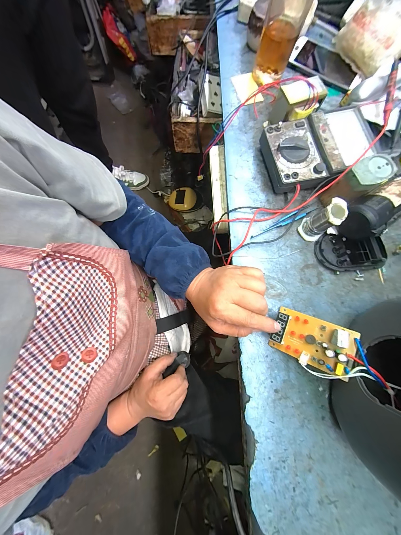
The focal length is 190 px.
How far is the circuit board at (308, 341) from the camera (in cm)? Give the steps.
Edge pixels: (269, 336), (352, 365)
Actual size across the line of sight ≈ 11.6 cm
Size in pixels = √((352 − 269)² + (365 − 336)²) = 88 px
Depth = focal length × actual size / size in pixels = 190 × 11.6 / 88 = 25.0 cm
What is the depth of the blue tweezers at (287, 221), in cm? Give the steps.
Edge pixels: (250, 237), (317, 207)
Actual size across the line of sight ≈ 12.2 cm
Size in pixels = √((317 − 250)² + (237 − 207)²) = 73 px
Depth = focal length × actual size / size in pixels = 190 × 12.2 / 73 = 31.8 cm
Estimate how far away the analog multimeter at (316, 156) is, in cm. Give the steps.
Edge pixels: (264, 163), (372, 132)
Actual size across the line of sight ≈ 19.0 cm
Size in pixels = √((372 − 264)² + (163 − 132)²) = 112 px
Depth = focal length × actual size / size in pixels = 190 × 19.0 / 112 = 32.2 cm
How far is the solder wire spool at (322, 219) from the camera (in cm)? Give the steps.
Edge pixels: (300, 236), (347, 203)
Actual size across the line of sight ≈ 8.6 cm
Size in pixels = √((347 − 300)² + (236 − 203)²) = 57 px
Depth = focal length × actual size / size in pixels = 190 × 8.6 / 57 = 28.7 cm
